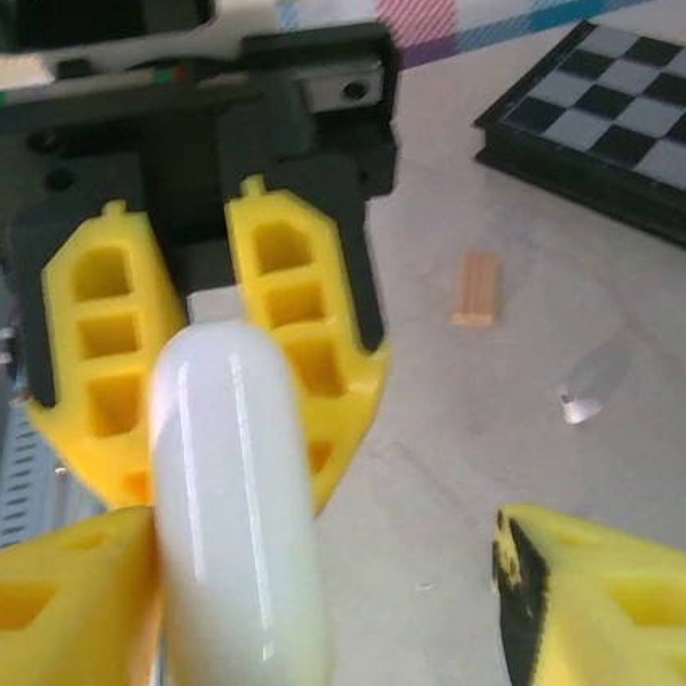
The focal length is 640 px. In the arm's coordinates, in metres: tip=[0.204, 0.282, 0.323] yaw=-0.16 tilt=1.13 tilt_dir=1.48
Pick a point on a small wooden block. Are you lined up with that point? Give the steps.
Small wooden block: pixel (481, 267)
Where the gripper would land if lowered vertically: (328, 540)
Error right in the image ≈ 0.077 m
Error up in the image ≈ 0.294 m
Image right, in the arm's axes = (cos(yaw), sin(yaw)) = (cos(-0.16), sin(-0.16)) = (0.987, -0.159)
Image up, in the arm's axes = (-sin(yaw), cos(yaw)) = (0.159, 0.987)
Move = error right * image right + error up * image up = 0.077 * (0.987, -0.159) + 0.294 * (0.159, 0.987) = (0.123, 0.278) m
New position = tip + move = (0.204, 0.282) + (0.123, 0.278) = (0.327, 0.560) m
Distance to move = sqrt(0.123^2 + 0.278^2) = 0.304 m
Lined up (within 0.02 m)? 0.304 >= 0.02, so no
